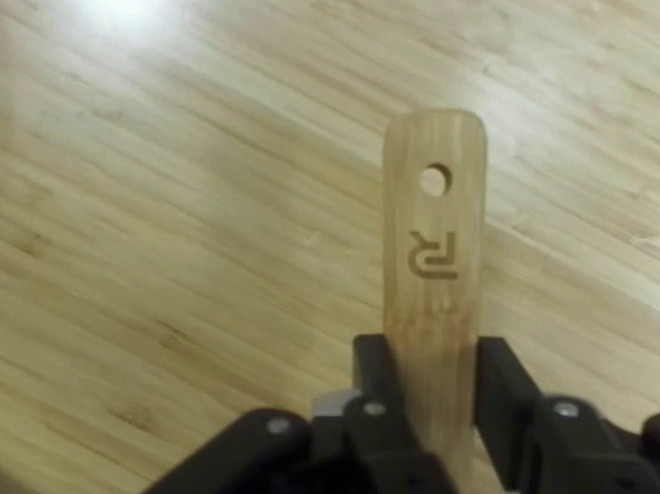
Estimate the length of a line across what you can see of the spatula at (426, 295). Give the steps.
Physical span ≈ 2.3 cm
Endpoints: (383, 295), (479, 297)
Span in pixels = sqrt((479 - 383)^2 + (297 - 295)^2) = 96 px
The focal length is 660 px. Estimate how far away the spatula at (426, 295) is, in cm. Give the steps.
Depth = focal length * physical span / span in pixels = 660 * 2.3 / 96 = 15.8 cm
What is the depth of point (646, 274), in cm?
23.2
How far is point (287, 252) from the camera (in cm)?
23.3
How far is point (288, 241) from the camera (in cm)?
23.3
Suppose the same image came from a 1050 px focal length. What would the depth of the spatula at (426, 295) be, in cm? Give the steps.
Depth = focal length * physical span / span in pixels = 1050 * 2.3 / 96 = 25.2 cm
